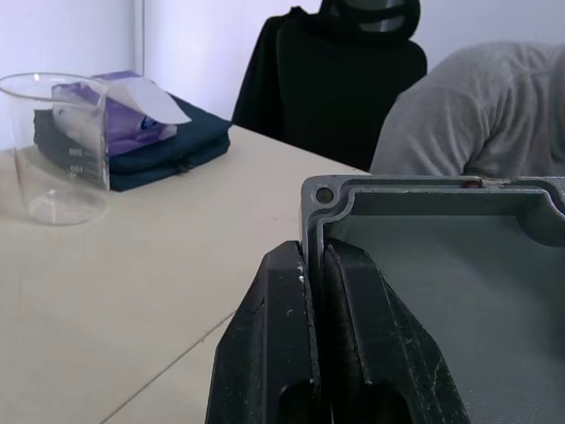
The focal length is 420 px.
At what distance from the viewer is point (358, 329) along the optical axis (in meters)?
0.062

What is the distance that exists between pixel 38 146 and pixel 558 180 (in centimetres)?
37.2

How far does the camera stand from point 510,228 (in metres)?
0.108

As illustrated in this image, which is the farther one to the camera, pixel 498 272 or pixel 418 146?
pixel 418 146

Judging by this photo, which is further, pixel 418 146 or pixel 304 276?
pixel 418 146

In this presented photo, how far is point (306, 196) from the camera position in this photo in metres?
0.098

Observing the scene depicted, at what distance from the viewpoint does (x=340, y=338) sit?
6.7 centimetres

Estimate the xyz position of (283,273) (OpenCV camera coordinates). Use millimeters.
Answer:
(0, 11, 73)

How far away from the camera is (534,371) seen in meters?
0.094

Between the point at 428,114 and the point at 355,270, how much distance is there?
72.0 centimetres

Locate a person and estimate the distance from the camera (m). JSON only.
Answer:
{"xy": [493, 113], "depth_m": 0.718}

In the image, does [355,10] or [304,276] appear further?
[355,10]

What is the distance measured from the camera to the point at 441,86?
2.392 ft

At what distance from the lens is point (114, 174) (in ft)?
1.450

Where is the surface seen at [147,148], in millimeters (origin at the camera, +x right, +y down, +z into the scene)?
(-155, -72, 479)

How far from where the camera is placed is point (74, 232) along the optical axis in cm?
38.4

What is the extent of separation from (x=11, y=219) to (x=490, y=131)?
71.9 cm

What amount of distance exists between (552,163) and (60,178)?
781mm
